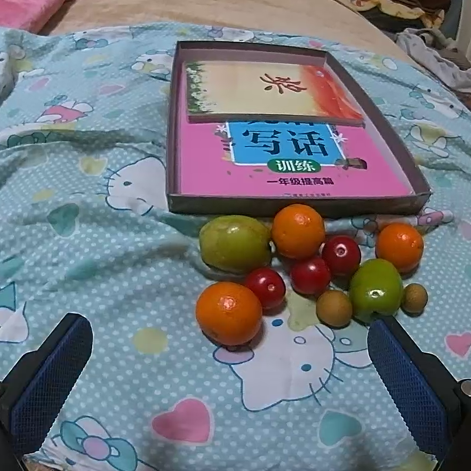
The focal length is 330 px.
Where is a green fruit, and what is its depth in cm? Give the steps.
Location: (234, 244)
Edge pixels: (200, 247), (269, 242)
Size in pixels = √((269 − 200)² + (247 − 242)²) = 69 px
Physical size ≈ 4.6 cm
Depth = focal length × physical size ÷ size in pixels = 330 × 4.6 ÷ 69 = 22.0 cm
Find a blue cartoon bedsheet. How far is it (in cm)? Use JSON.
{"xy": [18, 152], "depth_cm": 26.2}
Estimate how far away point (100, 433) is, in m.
0.150
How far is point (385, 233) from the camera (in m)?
0.247
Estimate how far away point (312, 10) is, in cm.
70.7
